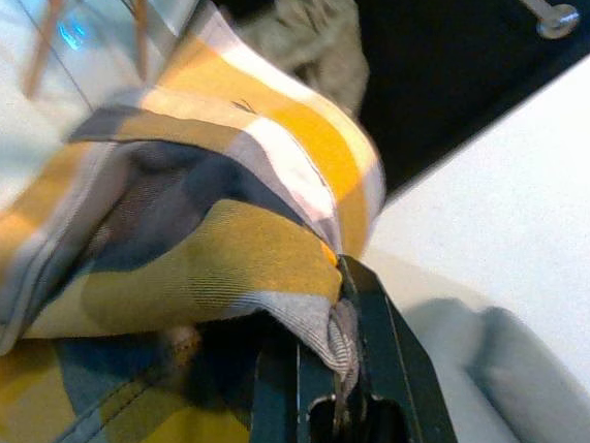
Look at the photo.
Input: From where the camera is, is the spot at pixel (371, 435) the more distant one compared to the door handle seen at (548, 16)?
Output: no
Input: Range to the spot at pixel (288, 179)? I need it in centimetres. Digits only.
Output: 11.4
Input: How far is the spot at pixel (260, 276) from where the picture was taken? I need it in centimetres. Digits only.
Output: 7.2
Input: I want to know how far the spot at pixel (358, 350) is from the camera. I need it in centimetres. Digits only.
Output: 7.3
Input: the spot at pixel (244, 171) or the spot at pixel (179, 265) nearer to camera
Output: spot at pixel (179, 265)
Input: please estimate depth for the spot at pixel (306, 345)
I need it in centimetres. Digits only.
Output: 7.1
